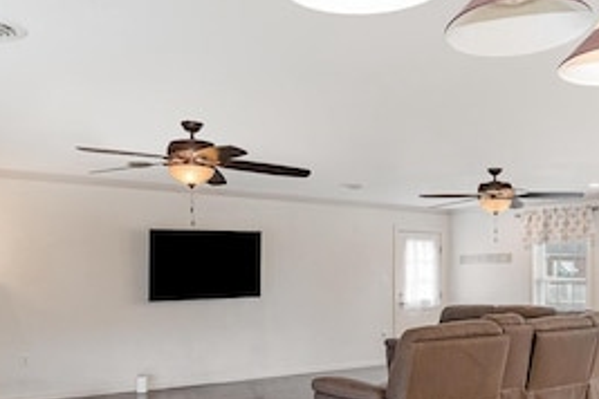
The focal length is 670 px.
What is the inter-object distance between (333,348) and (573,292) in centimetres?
369

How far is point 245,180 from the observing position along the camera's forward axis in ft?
26.9

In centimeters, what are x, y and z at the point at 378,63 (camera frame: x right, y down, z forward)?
(46, -75, 388)

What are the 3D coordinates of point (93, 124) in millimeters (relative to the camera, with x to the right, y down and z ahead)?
(-1550, -545, 5465)

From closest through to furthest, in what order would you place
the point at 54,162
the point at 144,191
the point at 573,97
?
1. the point at 573,97
2. the point at 54,162
3. the point at 144,191

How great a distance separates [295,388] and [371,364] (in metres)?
2.35

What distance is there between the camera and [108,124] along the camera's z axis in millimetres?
5464

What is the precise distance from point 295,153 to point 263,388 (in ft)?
11.0

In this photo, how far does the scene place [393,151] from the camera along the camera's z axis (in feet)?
20.6

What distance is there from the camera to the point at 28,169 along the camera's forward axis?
25.2 ft

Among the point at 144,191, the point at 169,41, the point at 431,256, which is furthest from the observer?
the point at 431,256

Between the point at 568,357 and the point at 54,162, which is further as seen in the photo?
the point at 54,162

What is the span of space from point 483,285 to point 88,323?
6158 mm

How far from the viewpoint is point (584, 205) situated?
9285 millimetres

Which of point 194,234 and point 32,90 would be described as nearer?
point 32,90

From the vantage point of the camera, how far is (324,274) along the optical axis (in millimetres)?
10068

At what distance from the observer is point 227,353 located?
9045mm

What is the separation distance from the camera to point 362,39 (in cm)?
351

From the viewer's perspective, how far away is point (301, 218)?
32.6 ft

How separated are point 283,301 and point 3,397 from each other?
3.75 meters

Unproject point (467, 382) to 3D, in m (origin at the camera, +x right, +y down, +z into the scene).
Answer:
(1.22, 1.32, 4.66)

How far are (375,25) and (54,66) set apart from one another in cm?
188

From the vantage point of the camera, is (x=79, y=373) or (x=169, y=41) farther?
(x=79, y=373)
